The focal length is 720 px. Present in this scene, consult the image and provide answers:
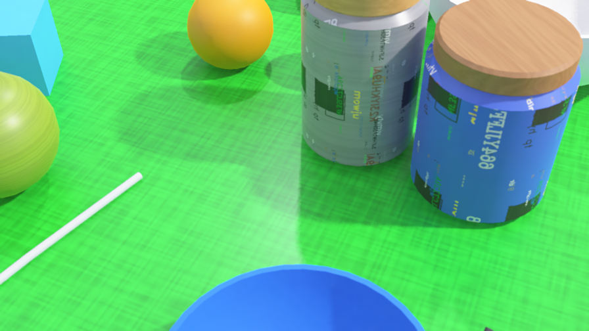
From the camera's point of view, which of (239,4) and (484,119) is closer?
(484,119)

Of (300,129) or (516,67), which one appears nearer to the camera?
(516,67)

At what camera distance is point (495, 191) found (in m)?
0.40

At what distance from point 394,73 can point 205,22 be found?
0.16 m

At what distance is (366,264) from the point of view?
406 millimetres

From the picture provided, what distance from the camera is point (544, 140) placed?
0.38 m

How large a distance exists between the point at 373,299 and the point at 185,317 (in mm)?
90

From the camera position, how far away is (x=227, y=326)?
1.151 feet

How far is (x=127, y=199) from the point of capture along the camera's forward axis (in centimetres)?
44.6

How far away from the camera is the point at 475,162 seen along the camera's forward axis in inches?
15.36

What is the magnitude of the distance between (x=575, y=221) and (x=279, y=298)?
19.1 centimetres

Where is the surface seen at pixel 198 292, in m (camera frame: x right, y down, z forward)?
(-0.053, 0.070, 0.393)

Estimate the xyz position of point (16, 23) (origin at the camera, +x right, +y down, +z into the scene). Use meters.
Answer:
(-0.193, -0.099, 0.498)

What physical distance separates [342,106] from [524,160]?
10.8 centimetres

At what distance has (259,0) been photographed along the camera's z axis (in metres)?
0.52

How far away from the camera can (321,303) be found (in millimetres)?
358

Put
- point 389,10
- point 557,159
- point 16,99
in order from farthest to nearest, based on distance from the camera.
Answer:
point 557,159, point 16,99, point 389,10

